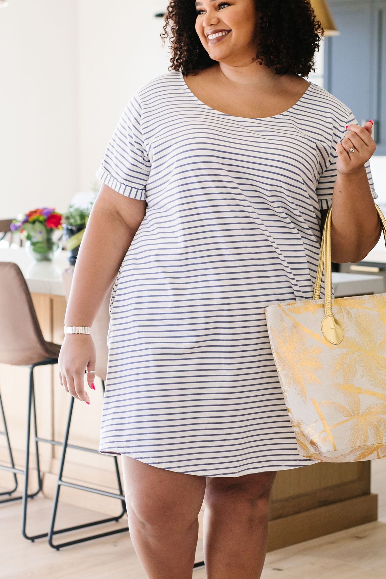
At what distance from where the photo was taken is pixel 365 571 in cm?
324

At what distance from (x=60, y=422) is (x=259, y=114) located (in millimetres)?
2087

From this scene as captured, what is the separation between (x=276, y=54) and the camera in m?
2.20

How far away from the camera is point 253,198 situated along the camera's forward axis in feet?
6.92

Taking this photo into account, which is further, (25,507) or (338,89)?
(338,89)

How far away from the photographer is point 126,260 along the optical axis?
2169mm

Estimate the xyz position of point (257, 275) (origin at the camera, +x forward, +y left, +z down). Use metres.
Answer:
(2.12, -0.12, -0.03)

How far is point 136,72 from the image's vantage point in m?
8.47

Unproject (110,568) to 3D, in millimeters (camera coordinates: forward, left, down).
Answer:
(3285, 243, 817)

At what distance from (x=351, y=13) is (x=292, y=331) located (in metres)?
5.15

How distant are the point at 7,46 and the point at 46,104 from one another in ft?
1.74

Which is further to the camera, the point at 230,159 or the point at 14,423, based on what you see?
the point at 14,423

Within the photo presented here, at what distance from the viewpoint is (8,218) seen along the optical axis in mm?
8554

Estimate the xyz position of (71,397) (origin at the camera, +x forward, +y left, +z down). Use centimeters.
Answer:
(386, 41, 37)

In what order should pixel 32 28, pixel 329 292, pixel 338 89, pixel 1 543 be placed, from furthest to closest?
pixel 32 28 → pixel 338 89 → pixel 1 543 → pixel 329 292

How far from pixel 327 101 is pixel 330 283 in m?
0.39

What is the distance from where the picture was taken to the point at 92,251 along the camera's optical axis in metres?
2.17

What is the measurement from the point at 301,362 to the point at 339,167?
0.36m

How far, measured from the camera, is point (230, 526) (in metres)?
2.23

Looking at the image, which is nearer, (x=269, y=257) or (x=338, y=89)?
(x=269, y=257)

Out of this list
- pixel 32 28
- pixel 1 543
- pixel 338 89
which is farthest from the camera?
pixel 32 28

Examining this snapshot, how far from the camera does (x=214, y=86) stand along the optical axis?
2211mm

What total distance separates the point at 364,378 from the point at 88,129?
7.10 meters
